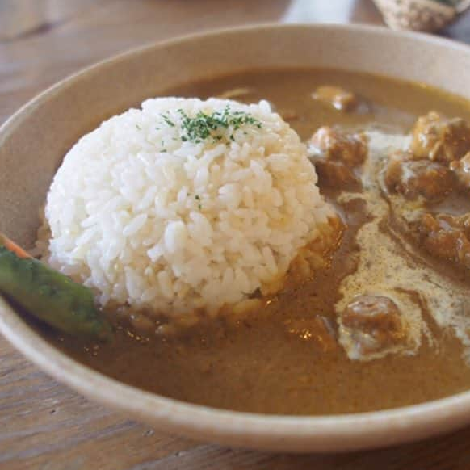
What's the depth of the chopped parsley garnish in this frame? Give it in cm. Tell me briefly.
Approximately 33.5 cm.
What's the depth of the point at (130, 134) in this frame? Give it in cm. Tell me briefly.
Approximately 33.5 cm.
What's the depth of the brown curry gravy in this frame? Give it in cm. Tell me briefly.
Approximately 30.8 cm.
What's the depth of the point at (348, 168) in this frame? Give it in cm. Tell me briefly.
Approximately 36.9 cm.
What's the depth of the point at (371, 306) in this frame? Give it in cm. Tell me briefly.
Approximately 30.7 cm.
What's the depth of the point at (306, 389) in this frame? Give it in cm. Tell me briefly.
Approximately 28.9 cm.
How far is the brown curry gravy at (287, 330) located from the chopped parsley garnish at (211, 124)? Give it in cm. Tell me briefly.
The distance is about 7.7 cm.
How far from the point at (306, 389) is the point at (348, 168)? Give it in cm. Tell me briefly.
Around 10.8 cm, point to point.
